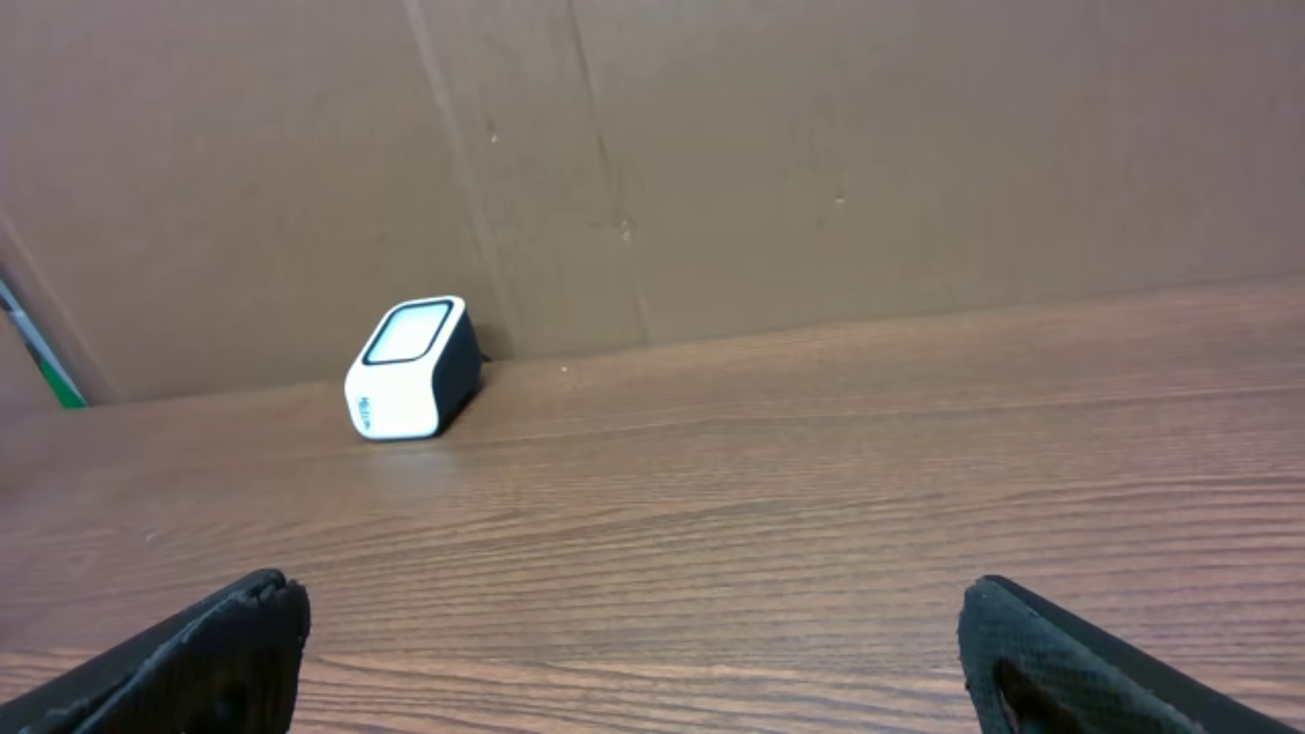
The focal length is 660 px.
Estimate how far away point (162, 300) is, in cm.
79.2
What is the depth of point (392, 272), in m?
0.694
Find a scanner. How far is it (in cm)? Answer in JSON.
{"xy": [414, 368], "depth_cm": 56.3}
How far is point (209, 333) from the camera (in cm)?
79.7
